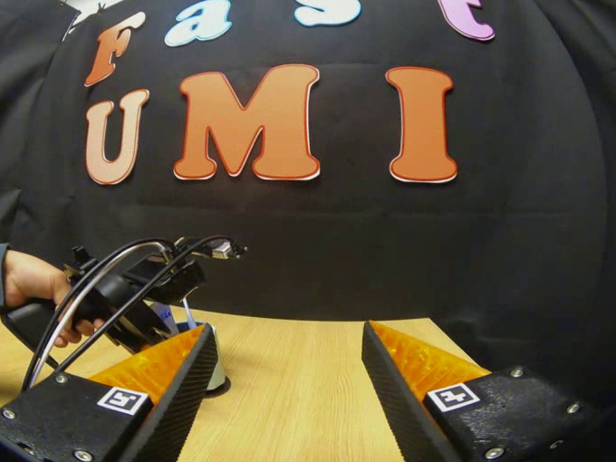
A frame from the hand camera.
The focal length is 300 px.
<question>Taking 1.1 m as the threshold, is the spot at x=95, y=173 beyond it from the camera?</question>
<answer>no</answer>
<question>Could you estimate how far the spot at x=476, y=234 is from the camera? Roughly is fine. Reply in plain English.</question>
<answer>The spot at x=476, y=234 is at a depth of 0.58 m.</answer>
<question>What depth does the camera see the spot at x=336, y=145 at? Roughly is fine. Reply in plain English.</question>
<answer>The range from the camera to the spot at x=336, y=145 is 0.60 m.</answer>
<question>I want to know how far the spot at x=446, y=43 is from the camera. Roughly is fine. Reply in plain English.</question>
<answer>From the viewpoint of this photo, the spot at x=446, y=43 is 0.52 m away.</answer>
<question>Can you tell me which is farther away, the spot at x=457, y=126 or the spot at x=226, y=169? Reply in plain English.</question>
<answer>Comparing the spot at x=457, y=126 with the spot at x=226, y=169, the object at greater depth is the spot at x=226, y=169.</answer>
